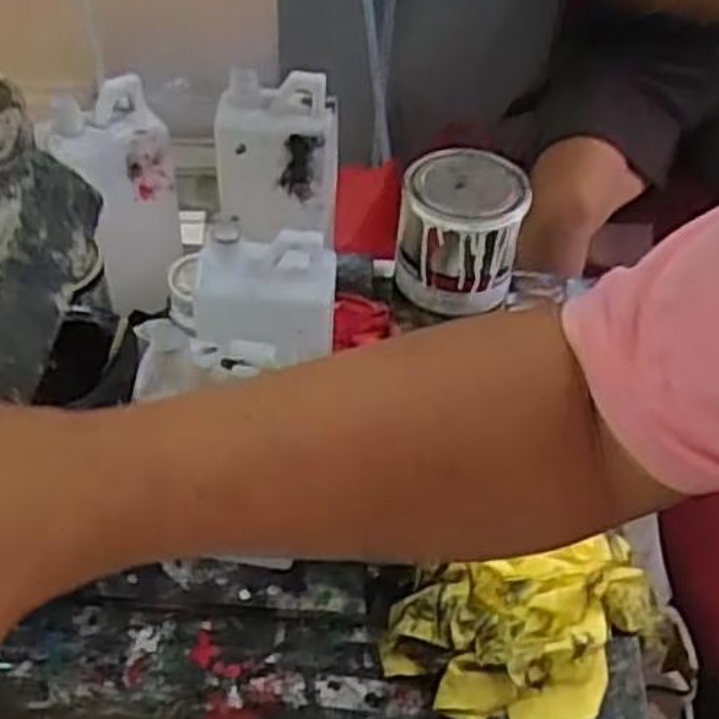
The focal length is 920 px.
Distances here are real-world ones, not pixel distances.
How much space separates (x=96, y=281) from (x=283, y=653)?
31.1 centimetres

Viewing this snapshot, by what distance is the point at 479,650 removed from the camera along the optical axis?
633mm

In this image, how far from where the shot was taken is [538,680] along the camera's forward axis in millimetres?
633

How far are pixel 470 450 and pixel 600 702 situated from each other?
1.293 feet

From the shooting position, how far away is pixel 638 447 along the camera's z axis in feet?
1.130

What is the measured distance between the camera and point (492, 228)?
0.801 metres

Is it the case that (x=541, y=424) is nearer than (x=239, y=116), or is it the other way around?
(x=541, y=424)

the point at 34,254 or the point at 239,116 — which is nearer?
the point at 34,254

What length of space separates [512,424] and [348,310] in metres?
0.466

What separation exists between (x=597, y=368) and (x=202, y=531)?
0.518 feet

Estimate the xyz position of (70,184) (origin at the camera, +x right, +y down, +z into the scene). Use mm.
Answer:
(-123, -74, 395)

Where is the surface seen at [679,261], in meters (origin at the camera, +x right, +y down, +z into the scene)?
(0.119, -0.036, 0.353)

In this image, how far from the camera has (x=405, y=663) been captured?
0.648 m

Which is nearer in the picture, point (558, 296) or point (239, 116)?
point (239, 116)

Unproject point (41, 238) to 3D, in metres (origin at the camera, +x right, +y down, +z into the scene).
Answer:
(-0.126, -0.048, 0.366)

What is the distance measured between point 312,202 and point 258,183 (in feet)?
0.162

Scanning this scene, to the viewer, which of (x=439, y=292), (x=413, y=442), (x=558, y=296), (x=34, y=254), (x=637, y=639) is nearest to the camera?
(x=413, y=442)

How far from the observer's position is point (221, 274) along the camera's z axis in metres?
0.617

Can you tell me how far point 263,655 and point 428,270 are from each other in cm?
36.6

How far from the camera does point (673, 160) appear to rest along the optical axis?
5.553ft

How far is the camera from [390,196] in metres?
2.020

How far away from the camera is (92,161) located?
0.754 meters

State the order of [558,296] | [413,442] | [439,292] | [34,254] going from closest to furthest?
[413,442] → [34,254] → [439,292] → [558,296]
